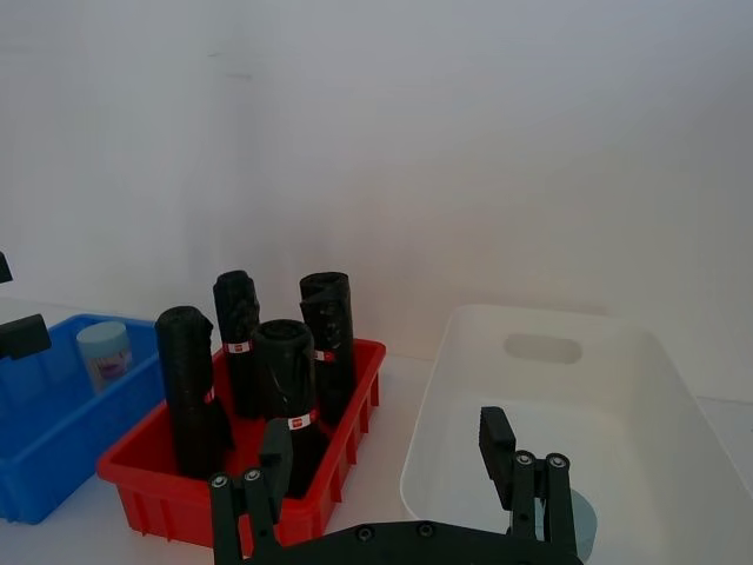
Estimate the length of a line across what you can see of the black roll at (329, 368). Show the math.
True size ≈ 15.6 cm
Opposite edges: (323, 273), (334, 424)
Size in pixels = √((334 - 323)² + (424 - 273)²) = 151 px
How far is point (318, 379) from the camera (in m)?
0.466
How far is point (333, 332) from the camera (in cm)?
44.3
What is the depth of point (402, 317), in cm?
60.3
